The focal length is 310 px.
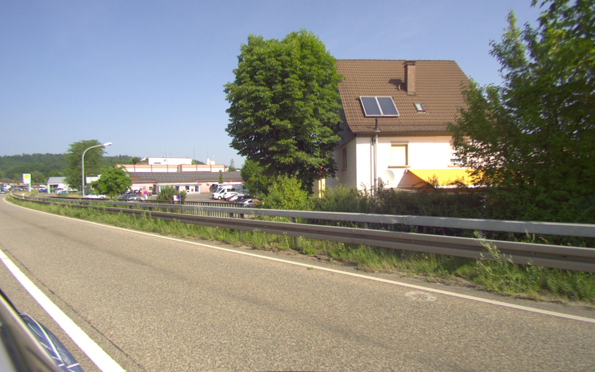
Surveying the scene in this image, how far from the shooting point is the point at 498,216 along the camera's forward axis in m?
6.73

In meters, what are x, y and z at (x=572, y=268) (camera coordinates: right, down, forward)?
(3.57, 1.04, 3.95)

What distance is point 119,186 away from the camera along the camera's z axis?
137 feet

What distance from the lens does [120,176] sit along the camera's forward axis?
141ft

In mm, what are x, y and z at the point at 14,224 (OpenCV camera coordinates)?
(-14529, 2002, 16108)

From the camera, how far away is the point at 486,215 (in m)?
6.85

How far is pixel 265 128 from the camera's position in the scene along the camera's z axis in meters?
17.5

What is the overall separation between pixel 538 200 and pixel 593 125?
181 cm

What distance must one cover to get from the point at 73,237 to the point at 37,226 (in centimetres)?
601

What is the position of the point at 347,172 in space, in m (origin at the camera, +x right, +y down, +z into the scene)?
(3.52, -0.76, 20.02)

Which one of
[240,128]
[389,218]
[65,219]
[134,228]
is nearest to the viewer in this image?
[389,218]

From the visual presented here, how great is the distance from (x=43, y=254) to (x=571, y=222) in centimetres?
1168

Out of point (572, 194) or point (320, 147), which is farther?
point (320, 147)

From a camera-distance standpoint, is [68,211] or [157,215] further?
[68,211]

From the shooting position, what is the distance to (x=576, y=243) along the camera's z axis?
410cm

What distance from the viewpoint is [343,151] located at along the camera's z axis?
2110cm

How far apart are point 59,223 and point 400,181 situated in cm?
1900

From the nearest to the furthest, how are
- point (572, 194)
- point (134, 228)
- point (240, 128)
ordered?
point (572, 194), point (134, 228), point (240, 128)

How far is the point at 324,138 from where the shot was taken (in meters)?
18.2

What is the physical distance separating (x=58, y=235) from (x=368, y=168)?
14872mm

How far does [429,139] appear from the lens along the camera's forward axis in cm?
1774

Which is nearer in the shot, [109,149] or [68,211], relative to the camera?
[68,211]

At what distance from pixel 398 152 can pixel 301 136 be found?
5.76 m
